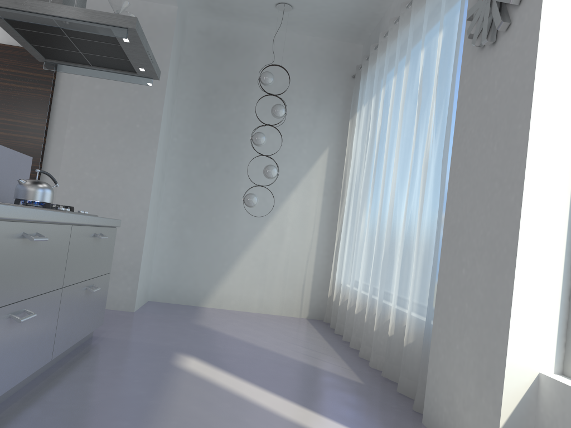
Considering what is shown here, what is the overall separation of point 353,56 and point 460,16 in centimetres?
330

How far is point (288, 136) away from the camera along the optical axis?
20.1 ft

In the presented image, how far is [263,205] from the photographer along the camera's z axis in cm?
606

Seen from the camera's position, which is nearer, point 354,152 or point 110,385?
point 110,385

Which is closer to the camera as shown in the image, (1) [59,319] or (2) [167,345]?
(1) [59,319]

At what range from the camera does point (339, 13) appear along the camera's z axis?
5505 mm

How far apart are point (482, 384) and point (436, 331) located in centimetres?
54

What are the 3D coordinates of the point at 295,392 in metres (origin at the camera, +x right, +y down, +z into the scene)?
(0.06, 1.09, 3.01)

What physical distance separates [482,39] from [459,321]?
4.68 ft

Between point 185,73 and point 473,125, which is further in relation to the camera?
point 185,73

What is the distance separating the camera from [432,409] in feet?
8.67

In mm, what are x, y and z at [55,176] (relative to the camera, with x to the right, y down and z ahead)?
(-2316, -373, 4979)

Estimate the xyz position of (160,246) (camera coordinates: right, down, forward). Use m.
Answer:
(-1.50, 0.38, 5.91)

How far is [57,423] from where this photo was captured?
84.0 inches

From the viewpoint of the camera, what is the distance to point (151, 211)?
5264 millimetres

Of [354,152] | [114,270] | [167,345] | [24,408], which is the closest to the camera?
[24,408]

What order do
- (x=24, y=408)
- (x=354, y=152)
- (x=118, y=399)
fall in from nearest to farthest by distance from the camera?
(x=24, y=408) → (x=118, y=399) → (x=354, y=152)

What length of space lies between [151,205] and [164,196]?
2.40 feet

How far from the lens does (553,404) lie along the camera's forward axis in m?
1.93

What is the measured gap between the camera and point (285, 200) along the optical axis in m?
6.09

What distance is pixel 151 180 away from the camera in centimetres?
508

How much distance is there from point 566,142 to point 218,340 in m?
3.05

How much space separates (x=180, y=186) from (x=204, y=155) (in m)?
0.47
